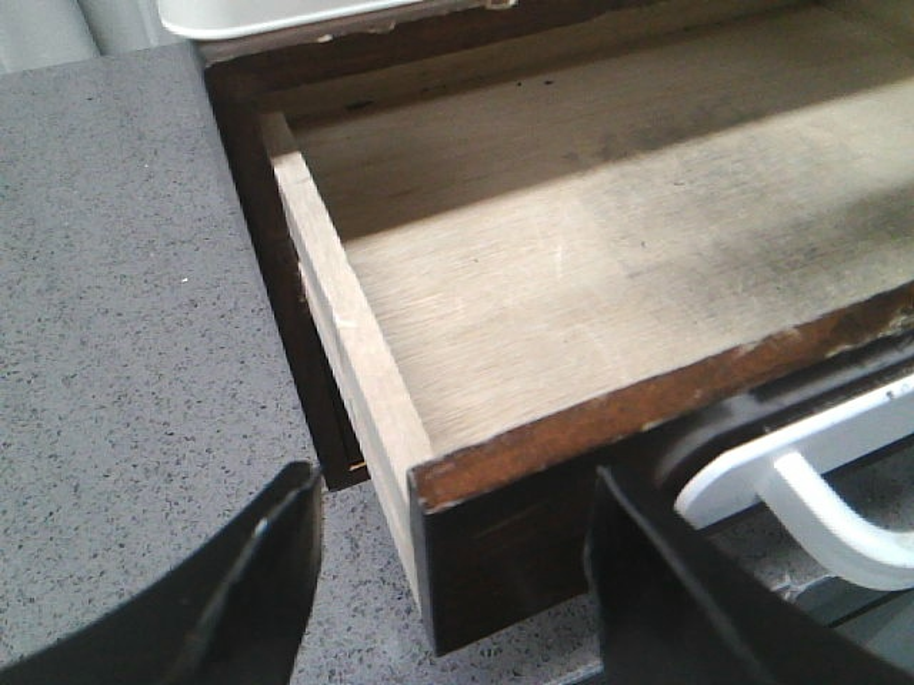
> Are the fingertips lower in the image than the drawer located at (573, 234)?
Yes
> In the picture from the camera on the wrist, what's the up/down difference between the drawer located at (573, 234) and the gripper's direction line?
0.7 cm up
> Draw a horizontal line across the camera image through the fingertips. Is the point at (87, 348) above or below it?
Above
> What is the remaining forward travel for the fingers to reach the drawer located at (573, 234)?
16.2 cm
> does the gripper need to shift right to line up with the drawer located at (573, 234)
Yes
